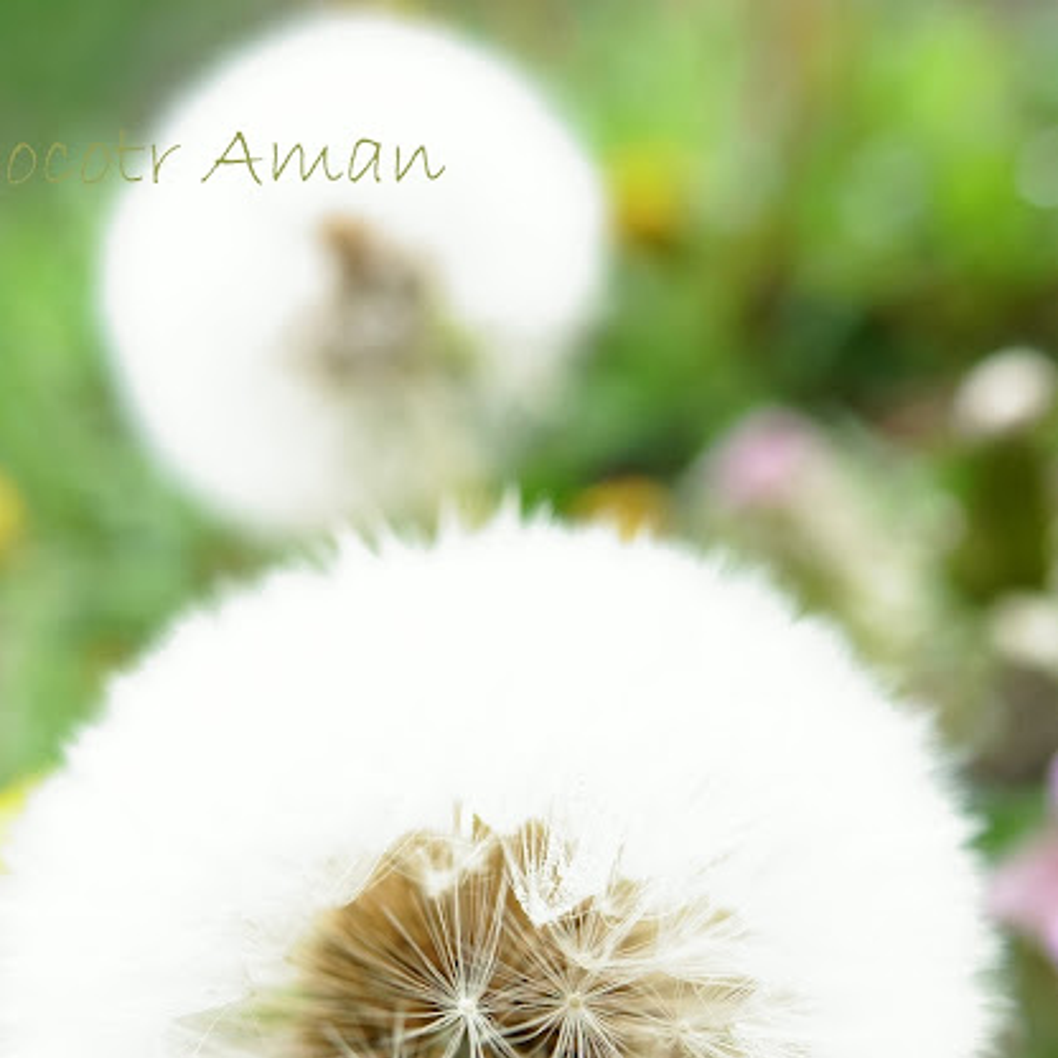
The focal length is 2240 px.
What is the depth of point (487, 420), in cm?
19.3
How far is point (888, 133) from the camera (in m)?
0.234
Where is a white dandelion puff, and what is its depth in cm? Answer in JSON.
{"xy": [492, 1041], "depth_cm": 9.9}
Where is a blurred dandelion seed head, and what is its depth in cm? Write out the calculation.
Location: (352, 273)
Edge pixels: (194, 492), (504, 64)
Apparent size = sqrt((504 - 194)^2 + (492 - 64)^2) = 528 px
Physical size: about 4.3 cm
Depth = focal length * physical size / apparent size = 2240 * 4.3 / 528 = 18.2 cm
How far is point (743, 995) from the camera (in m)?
0.098
